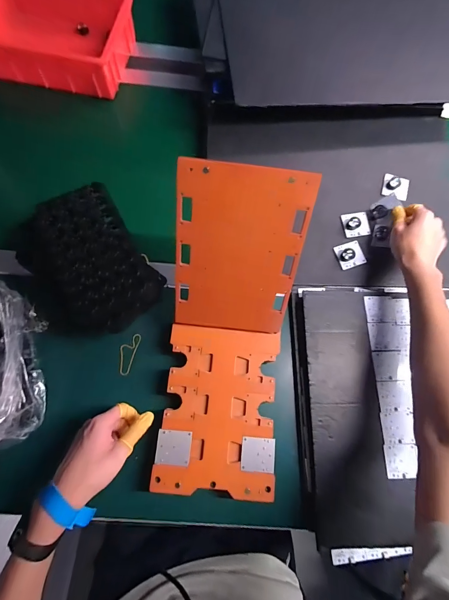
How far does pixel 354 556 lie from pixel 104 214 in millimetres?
584

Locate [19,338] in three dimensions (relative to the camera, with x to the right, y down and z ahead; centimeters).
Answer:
(-28.6, 5.4, 42.8)

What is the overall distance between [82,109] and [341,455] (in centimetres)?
81.6

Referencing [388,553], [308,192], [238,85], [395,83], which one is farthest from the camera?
[395,83]

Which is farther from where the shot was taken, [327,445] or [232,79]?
[232,79]

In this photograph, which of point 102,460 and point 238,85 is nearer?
point 102,460

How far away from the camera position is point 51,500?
0.336 meters

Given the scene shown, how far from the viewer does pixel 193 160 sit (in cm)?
33.7

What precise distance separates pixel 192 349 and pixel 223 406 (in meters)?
0.096

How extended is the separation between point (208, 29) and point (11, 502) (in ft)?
2.907

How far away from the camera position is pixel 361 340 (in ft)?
1.619

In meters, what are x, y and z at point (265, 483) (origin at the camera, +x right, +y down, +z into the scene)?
(0.057, 0.251, 0.421)

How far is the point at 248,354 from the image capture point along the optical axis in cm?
47.3

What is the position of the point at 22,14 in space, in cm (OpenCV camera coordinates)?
(-39.4, -55.7, 60.1)

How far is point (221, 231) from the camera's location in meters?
0.389

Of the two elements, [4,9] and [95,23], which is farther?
[95,23]

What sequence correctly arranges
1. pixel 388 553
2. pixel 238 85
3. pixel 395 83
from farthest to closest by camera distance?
pixel 395 83 → pixel 238 85 → pixel 388 553

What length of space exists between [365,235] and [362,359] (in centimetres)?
22.8

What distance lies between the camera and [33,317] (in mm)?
477

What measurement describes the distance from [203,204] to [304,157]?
39.5 centimetres

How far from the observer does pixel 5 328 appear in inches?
16.40

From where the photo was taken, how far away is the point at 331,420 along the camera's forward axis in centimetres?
45.1

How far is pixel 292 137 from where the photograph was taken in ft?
2.096
